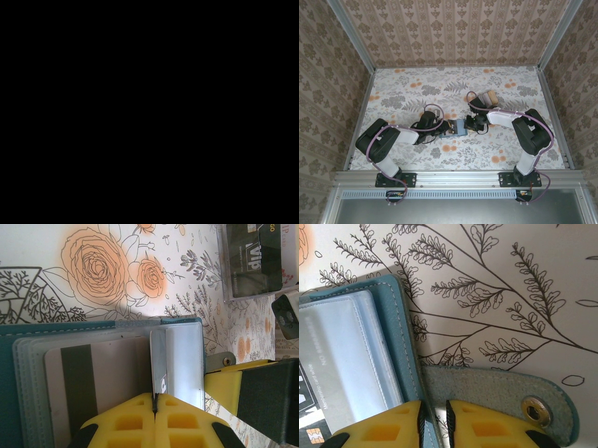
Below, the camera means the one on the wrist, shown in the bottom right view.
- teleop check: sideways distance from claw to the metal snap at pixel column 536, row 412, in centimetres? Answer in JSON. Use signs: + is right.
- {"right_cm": 3.5}
